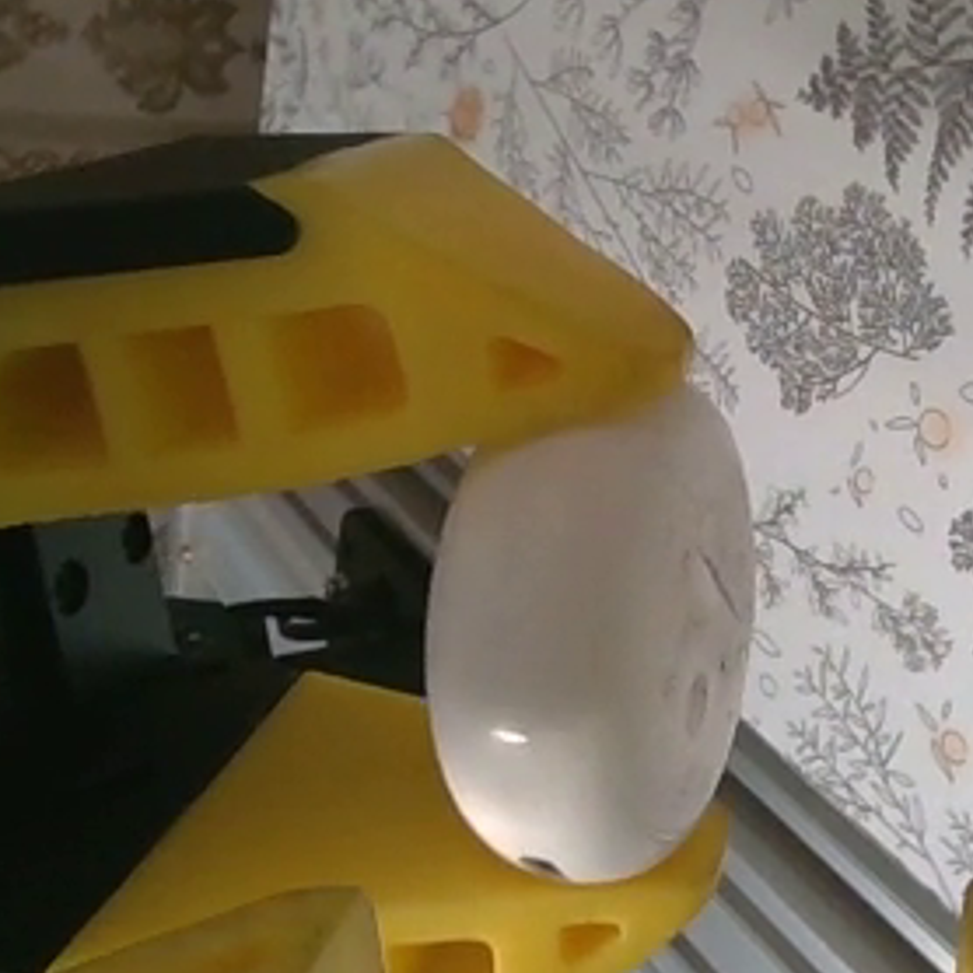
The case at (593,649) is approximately 2.9 centimeters in width.
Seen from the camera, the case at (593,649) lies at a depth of 11.0 centimeters.
